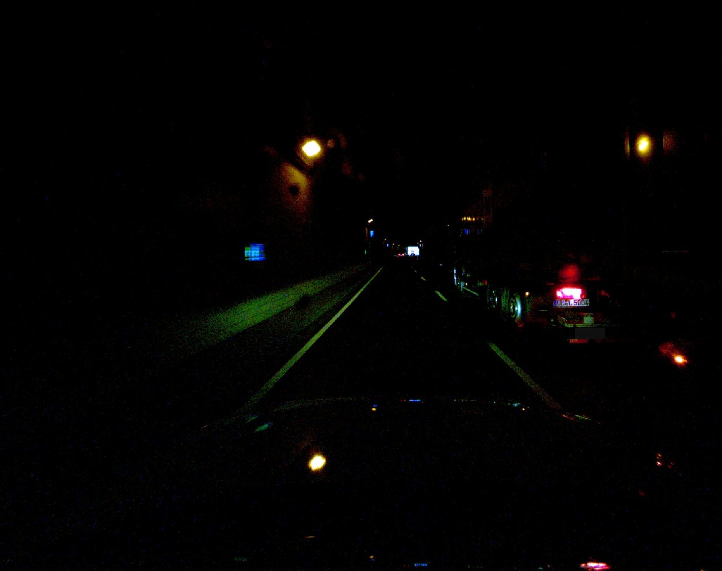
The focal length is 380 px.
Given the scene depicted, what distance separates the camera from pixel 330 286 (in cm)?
1532

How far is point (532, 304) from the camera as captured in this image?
20.8 ft

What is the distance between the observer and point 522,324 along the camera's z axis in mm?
6767

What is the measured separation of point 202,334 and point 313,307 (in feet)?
14.7

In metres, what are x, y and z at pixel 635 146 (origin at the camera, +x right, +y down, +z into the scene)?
(2.43, -1.21, 3.05)

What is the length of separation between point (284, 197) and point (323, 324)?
3.11 m

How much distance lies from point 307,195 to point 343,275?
7939 mm

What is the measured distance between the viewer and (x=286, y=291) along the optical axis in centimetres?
935

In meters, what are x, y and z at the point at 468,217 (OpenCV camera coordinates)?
(3.15, -1.95, 10.68)

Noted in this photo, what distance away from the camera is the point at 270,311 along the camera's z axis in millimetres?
8254

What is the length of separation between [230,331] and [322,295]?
6285 millimetres

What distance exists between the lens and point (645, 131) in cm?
293

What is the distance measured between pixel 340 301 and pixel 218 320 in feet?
21.1

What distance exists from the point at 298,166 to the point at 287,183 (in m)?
1.28

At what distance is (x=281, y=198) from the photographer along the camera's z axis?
872 cm

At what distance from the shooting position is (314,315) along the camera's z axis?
903cm

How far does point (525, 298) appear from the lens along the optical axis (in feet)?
21.2

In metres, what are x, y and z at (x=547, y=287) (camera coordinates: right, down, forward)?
(2.85, 0.03, 5.57)
